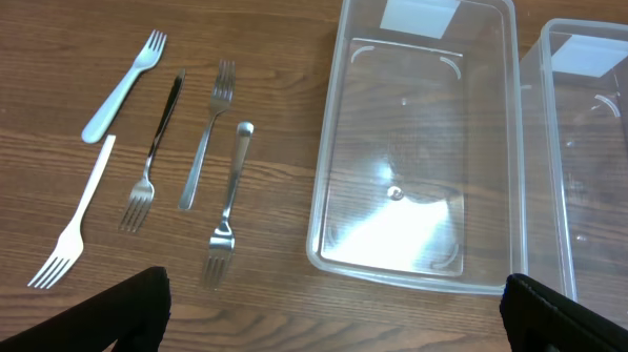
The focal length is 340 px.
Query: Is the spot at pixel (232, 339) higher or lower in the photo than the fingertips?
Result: lower
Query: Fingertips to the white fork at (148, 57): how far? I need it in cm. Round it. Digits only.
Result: 44
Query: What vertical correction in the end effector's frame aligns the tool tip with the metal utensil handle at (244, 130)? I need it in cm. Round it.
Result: 7 down
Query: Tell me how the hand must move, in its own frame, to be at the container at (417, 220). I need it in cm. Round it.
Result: 9 right, 15 down, 25 forward
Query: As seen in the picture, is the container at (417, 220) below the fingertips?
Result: no
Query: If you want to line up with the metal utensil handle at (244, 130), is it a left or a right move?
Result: left
